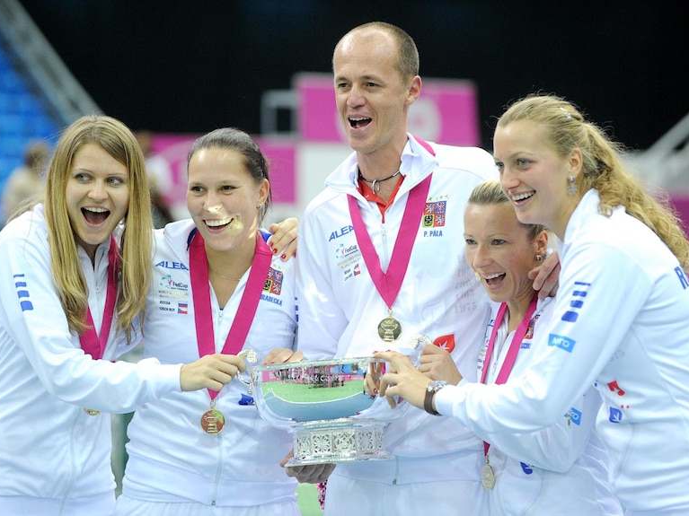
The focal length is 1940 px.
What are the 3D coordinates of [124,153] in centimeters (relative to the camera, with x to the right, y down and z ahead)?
(-76, -36, 669)

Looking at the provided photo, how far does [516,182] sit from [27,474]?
6.30ft

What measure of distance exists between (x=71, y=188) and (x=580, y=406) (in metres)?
1.91

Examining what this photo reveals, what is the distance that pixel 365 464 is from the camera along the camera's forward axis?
6.67 metres

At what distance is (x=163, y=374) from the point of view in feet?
20.4

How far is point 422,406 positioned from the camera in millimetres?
5842

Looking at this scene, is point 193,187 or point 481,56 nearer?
point 193,187

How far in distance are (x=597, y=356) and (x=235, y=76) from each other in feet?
86.4

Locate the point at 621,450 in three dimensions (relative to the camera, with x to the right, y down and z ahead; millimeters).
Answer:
(768, 536, 5396)

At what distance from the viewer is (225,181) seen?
22.2 ft

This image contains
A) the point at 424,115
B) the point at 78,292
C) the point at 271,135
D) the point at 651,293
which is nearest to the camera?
the point at 651,293

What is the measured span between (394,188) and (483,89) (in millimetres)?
26783

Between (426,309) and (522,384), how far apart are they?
1.34 meters

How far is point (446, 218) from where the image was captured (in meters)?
6.87

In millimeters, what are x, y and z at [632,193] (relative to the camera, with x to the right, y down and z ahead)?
(838, -188, 5647)

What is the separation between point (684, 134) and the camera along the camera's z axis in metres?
31.0

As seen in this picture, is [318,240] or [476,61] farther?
[476,61]

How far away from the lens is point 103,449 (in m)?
6.77

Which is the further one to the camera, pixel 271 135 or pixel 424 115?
pixel 271 135

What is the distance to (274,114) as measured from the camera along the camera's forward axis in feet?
101

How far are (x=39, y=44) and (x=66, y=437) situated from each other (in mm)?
22946

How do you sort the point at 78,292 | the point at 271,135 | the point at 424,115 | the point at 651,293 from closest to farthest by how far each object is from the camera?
the point at 651,293
the point at 78,292
the point at 424,115
the point at 271,135

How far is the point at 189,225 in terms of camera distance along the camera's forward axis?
281 inches
